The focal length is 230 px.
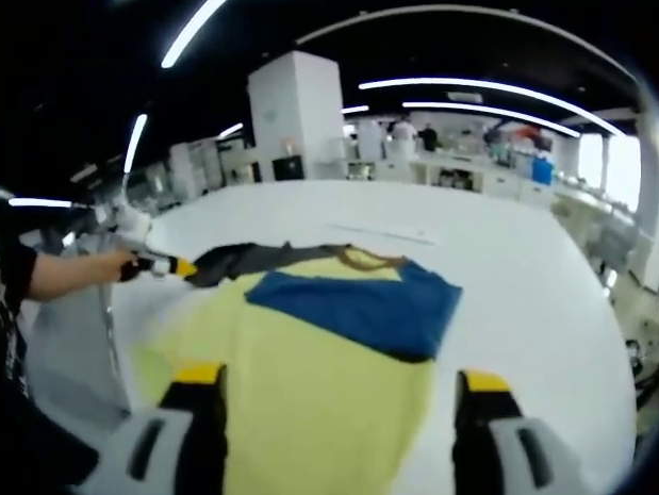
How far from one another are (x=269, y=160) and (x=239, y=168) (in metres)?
2.88

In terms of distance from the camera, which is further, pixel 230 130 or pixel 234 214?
pixel 230 130

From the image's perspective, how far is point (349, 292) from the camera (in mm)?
309

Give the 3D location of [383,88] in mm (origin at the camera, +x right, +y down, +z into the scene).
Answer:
(1404, -4355, 4834)

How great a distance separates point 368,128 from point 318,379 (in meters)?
2.71

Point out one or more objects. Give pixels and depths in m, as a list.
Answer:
- white pillar (297,118): 2.760 m
- dark cloth (244,257): 0.463 m
- yellow template (308,406): 0.167 m

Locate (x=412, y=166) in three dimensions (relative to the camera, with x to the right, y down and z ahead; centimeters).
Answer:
(95.0, -95.6, 235.7)

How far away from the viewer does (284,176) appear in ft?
9.53

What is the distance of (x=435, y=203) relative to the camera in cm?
66.4

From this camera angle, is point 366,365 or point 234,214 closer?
point 366,365

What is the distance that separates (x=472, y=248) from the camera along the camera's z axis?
0.38 meters

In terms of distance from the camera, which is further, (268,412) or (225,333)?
(225,333)

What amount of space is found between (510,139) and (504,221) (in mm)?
6090

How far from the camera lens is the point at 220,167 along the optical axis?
5.61 metres

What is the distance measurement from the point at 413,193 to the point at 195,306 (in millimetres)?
799

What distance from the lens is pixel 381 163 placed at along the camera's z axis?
94.41 inches

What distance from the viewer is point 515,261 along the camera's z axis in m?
0.32

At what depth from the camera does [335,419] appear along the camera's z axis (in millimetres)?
151
